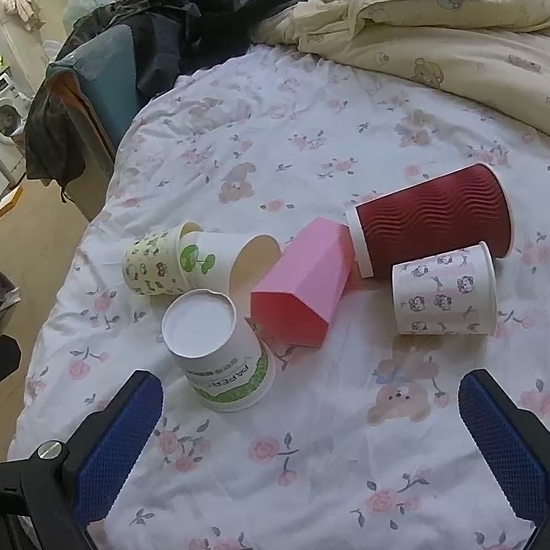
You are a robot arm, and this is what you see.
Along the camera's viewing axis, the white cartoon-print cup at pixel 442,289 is 230 mm out.
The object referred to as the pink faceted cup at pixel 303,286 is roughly 113 mm long.
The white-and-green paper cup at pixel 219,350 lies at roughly 211 mm from the camera.
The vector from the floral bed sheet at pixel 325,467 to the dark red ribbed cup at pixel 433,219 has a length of 195 mm.
